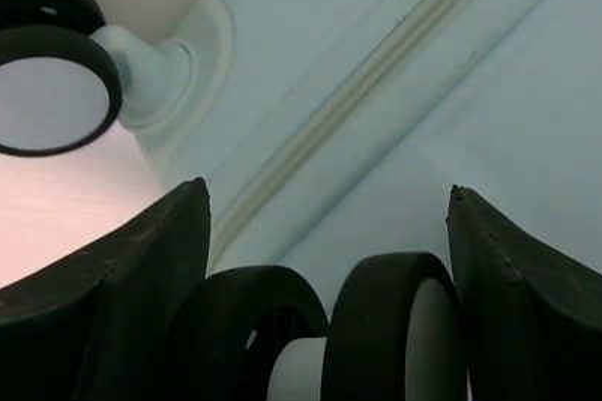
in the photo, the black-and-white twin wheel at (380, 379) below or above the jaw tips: Below.
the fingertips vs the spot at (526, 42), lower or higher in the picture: Lower.
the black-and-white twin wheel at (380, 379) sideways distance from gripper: Right by 0.009 m.
